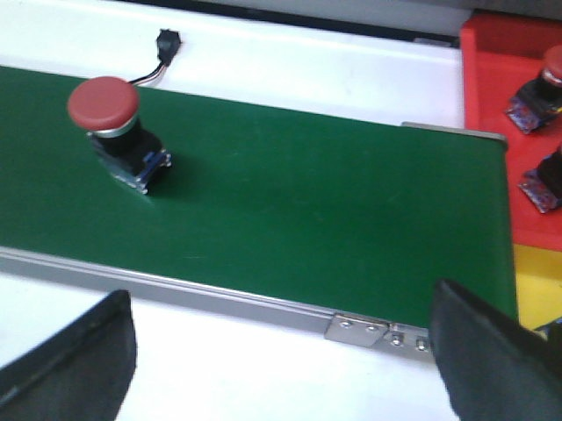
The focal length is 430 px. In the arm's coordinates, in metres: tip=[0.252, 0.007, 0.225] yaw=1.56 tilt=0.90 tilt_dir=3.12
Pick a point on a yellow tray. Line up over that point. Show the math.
Yellow tray: pixel (537, 281)
Spot straight below the gripper: (283, 405)
Gap right in the picture: about 0.199 m
Gap up in the picture: about 0.086 m
Picture right, in the arm's axes = (cos(yaw), sin(yaw)) = (cos(1.56), sin(1.56)) = (0.011, 1.000)
Picture up, in the arm's axes = (-sin(yaw), cos(yaw)) = (-1.000, 0.011)
Move = gap right * picture right + gap up * picture up = 0.199 * (0.011, 1.000) + 0.086 * (-1.000, 0.011) = (-0.084, 0.200) m
New position = tip + move = (0.252, 0.007) + (-0.084, 0.200) = (0.168, 0.207) m
Length of the move = sqrt((-0.084)^2 + 0.200^2) = 0.217 m
Already lined up (within 0.02 m)? 0.217 >= 0.02, so no
